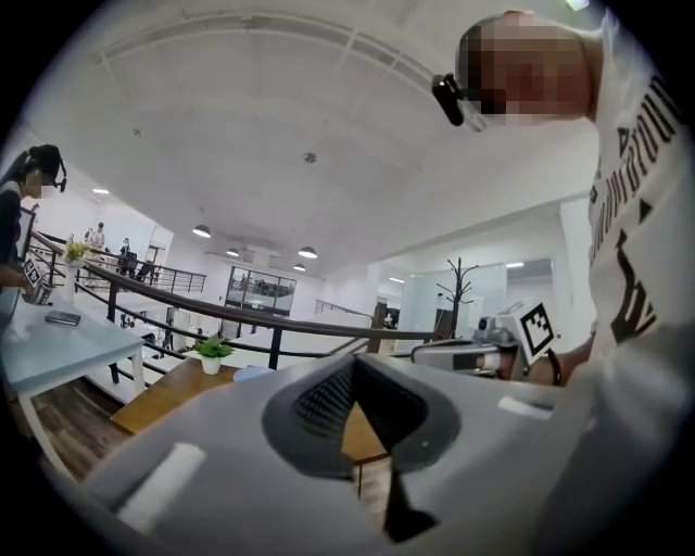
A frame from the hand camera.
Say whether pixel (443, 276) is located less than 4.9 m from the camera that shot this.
Yes.

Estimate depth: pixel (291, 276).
6.8 m.

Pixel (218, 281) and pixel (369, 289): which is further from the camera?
Pixel (218, 281).

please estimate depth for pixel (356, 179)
3.0 m.

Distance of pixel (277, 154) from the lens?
2.5 m.

